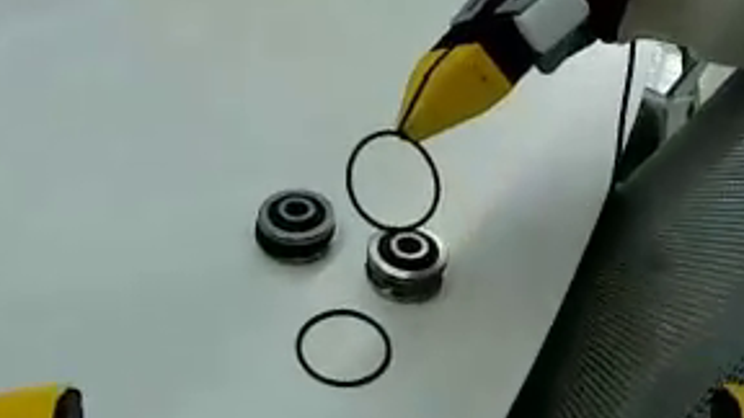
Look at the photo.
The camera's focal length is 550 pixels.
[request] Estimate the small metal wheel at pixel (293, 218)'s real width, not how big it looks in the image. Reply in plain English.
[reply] Roughly 4.2 cm.
